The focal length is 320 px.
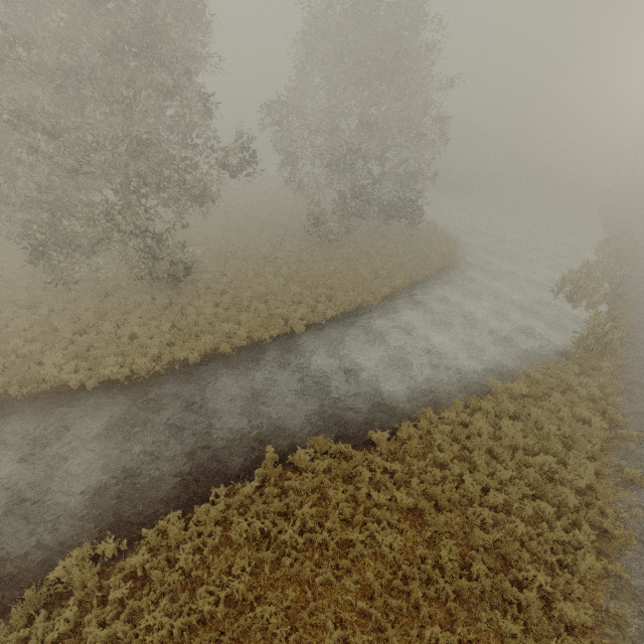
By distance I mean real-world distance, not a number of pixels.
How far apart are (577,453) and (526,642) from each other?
6.61m

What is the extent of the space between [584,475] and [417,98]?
2489 centimetres

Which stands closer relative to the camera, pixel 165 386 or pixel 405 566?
pixel 405 566

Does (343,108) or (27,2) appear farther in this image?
(343,108)

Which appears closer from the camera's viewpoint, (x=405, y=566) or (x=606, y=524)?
(x=405, y=566)

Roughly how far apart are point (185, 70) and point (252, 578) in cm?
1898

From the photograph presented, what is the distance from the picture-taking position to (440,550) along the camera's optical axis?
8.52 meters

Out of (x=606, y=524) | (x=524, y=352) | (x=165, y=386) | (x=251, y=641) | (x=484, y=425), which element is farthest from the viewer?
(x=524, y=352)

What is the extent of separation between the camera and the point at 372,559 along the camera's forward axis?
8227 millimetres

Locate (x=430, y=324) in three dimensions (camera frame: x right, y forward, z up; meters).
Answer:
(6.23, 18.55, -0.14)

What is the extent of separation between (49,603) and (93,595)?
0.86 meters

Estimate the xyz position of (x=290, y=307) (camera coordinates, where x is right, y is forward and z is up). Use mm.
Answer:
(-1784, 18125, 821)

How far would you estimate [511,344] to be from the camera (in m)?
17.3

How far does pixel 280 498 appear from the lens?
938 cm

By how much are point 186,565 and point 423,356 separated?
12.3 meters

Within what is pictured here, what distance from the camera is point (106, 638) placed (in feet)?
21.6

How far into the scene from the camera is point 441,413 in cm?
1267

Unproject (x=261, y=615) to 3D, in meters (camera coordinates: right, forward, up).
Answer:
(-1.36, 7.17, -6.53)

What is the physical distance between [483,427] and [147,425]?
11920 millimetres

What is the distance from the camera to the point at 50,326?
48.9ft

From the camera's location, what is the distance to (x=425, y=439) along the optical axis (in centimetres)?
1116

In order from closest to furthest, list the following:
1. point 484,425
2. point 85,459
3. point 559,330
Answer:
point 85,459, point 484,425, point 559,330
